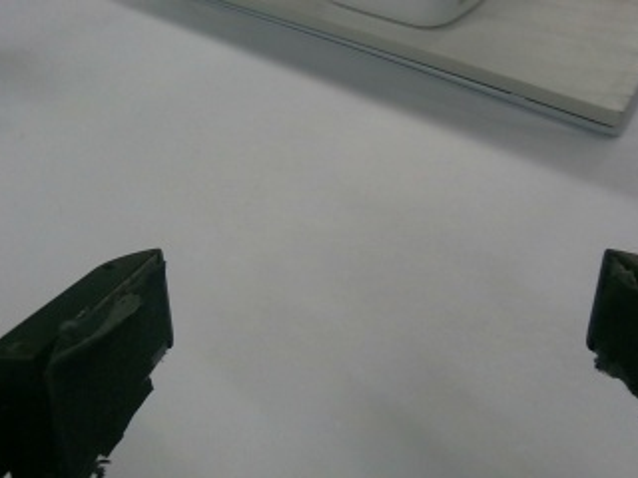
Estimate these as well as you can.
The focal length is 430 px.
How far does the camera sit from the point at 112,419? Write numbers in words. three inches
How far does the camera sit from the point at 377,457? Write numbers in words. six inches
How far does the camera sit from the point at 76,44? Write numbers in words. fourteen inches
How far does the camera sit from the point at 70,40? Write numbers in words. fifteen inches
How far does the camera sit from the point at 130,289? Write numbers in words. three inches
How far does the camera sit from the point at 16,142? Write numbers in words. eleven inches
